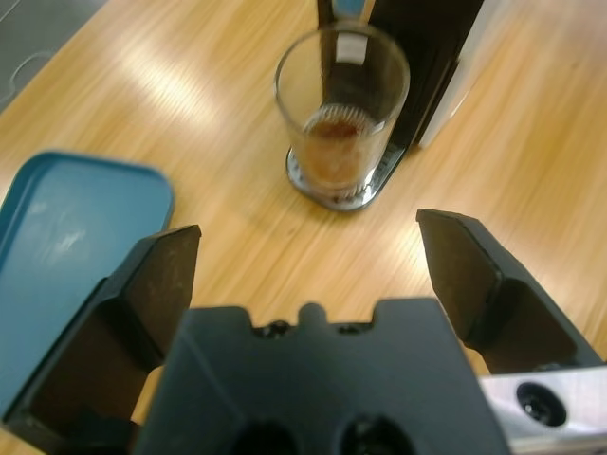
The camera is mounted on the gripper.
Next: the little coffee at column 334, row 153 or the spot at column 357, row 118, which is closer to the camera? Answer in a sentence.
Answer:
Between the little coffee at column 334, row 153 and the spot at column 357, row 118, the one closer to the camera is the little coffee at column 334, row 153.
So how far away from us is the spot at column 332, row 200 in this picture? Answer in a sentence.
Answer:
The depth of the spot at column 332, row 200 is 22.3 cm.
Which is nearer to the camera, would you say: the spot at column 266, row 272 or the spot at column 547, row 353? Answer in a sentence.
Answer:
When the spot at column 266, row 272 and the spot at column 547, row 353 are compared by distance to the camera, the closer is the spot at column 547, row 353.
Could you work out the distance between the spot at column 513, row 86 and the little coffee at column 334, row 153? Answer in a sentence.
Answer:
As the crow flies, the spot at column 513, row 86 to the little coffee at column 334, row 153 is 22.7 cm.
